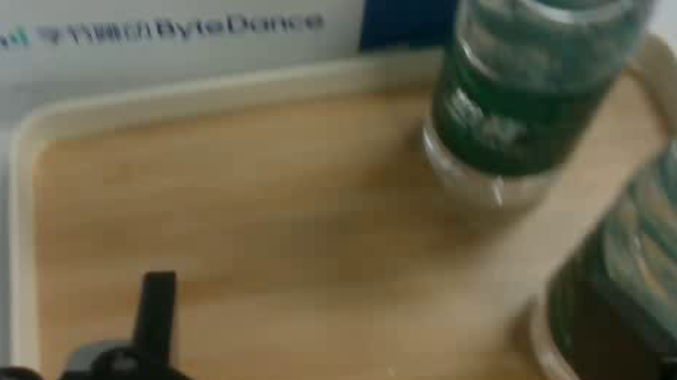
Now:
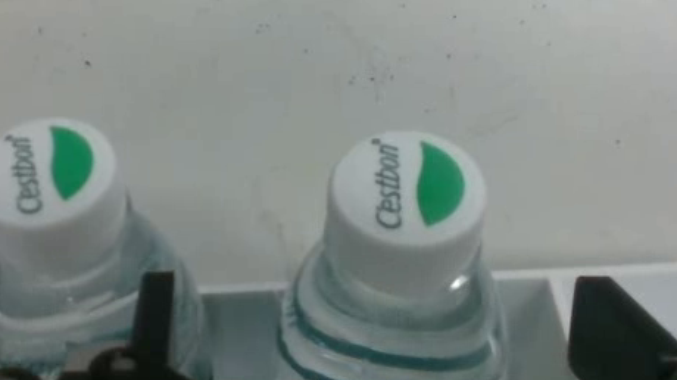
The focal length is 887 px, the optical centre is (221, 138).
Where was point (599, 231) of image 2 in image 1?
out of view
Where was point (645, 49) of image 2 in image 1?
out of view
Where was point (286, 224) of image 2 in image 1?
out of view
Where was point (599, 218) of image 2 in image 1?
out of view
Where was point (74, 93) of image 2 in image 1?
out of view
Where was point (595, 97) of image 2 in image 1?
out of view
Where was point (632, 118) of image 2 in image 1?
out of view
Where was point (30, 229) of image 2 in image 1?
out of view
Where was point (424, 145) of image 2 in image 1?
out of view
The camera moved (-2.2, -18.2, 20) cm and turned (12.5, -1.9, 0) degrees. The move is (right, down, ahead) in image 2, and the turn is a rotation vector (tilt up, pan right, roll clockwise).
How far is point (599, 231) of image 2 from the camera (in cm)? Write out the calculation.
In image 1: out of view, so can't triangulate
Depth ≈ 39.2 cm
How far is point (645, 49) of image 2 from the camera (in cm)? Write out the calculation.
In image 1: out of view, so can't triangulate
Depth ≈ 46.4 cm
